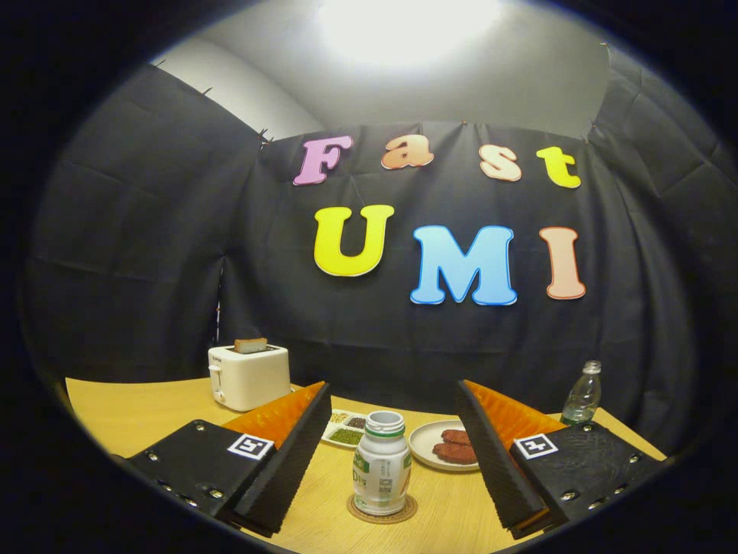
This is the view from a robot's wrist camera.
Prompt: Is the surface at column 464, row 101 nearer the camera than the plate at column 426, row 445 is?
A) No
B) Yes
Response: A

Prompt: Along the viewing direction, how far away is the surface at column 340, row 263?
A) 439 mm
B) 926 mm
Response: B

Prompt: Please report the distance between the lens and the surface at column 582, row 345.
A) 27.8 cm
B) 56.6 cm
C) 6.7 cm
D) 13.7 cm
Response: B

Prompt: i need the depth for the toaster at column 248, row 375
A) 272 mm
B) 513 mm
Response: B

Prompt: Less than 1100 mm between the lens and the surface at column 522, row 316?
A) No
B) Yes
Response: B

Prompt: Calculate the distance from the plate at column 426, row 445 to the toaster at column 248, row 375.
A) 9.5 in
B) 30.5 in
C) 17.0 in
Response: C

